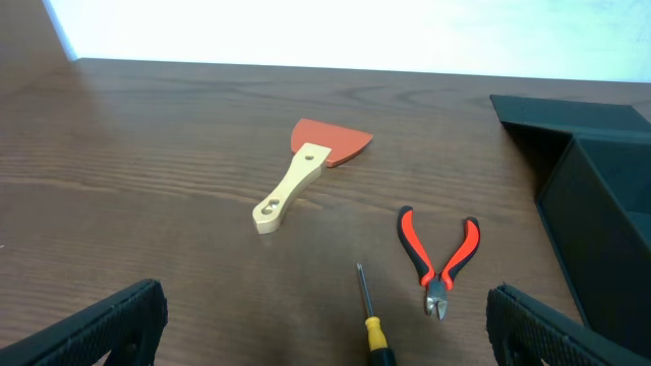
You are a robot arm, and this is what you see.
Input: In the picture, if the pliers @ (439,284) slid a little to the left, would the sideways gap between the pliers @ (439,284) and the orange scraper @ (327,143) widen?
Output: no
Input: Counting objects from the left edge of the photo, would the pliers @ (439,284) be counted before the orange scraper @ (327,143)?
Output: no
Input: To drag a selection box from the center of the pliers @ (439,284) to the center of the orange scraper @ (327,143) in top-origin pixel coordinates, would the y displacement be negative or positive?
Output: negative
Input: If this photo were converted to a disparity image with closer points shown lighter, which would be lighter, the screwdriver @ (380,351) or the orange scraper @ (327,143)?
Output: the screwdriver
